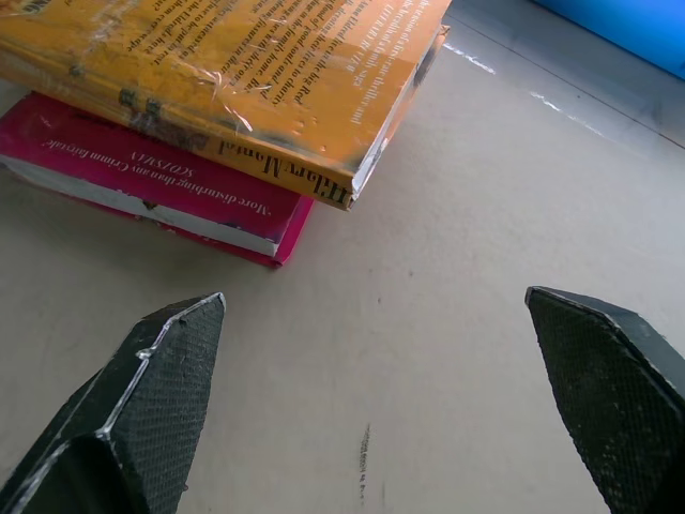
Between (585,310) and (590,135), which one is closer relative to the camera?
(585,310)

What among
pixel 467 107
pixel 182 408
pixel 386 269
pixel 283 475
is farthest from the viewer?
pixel 467 107

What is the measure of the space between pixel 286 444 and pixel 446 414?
0.059 metres

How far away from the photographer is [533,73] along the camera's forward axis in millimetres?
265

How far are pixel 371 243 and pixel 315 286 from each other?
0.033 m

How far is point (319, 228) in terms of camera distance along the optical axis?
185 mm

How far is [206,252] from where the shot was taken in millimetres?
171

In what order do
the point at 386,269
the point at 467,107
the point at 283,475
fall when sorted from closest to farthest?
the point at 283,475
the point at 386,269
the point at 467,107

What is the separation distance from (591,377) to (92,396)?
84 millimetres

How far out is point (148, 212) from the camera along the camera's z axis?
0.161 meters

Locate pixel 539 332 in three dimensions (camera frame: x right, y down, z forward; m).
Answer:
(0.047, 0.017, 0.096)

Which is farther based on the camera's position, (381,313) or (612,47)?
(612,47)

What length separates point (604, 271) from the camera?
197 mm

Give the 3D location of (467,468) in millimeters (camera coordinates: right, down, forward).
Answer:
(45, 73, 144)

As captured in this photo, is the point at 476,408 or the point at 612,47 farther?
the point at 612,47

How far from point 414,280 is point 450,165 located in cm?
7.1

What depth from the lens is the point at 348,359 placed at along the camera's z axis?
16.1 centimetres

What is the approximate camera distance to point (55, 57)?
0.472ft

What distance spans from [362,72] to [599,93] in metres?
0.195

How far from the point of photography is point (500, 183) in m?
0.215

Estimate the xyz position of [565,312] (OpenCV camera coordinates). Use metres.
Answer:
(0.046, 0.011, 0.084)

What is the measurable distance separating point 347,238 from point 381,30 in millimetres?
86

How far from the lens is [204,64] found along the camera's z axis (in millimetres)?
149
